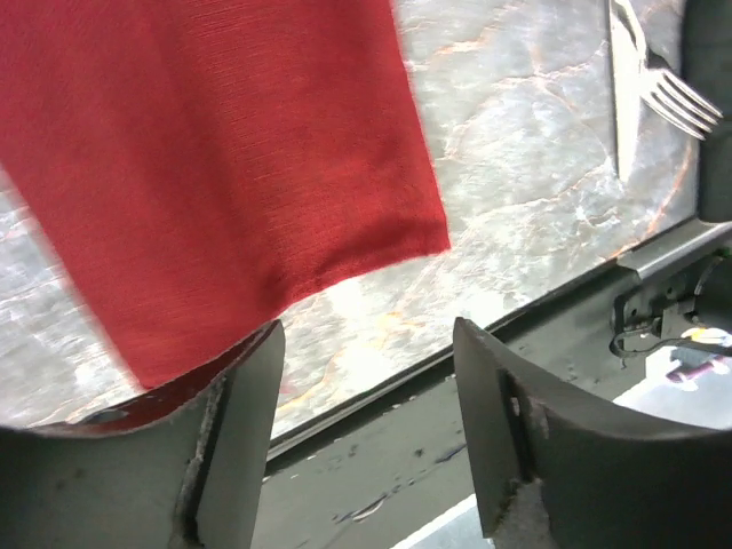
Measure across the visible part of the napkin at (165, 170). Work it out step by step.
Physical size ≈ 17.2 cm
Opposite edges: (29, 205), (416, 107)
Size in pixels = √((416 − 29)² + (205 − 107)²) = 399 px
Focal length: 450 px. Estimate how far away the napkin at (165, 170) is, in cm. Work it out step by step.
Depth = focal length × physical size ÷ size in pixels = 450 × 17.2 ÷ 399 = 19.4 cm
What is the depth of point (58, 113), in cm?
16.4
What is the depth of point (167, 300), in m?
0.20
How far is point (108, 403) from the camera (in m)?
0.21
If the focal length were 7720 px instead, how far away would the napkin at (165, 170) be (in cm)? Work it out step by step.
Depth = focal length × physical size ÷ size in pixels = 7720 × 17.2 ÷ 399 = 332.8 cm
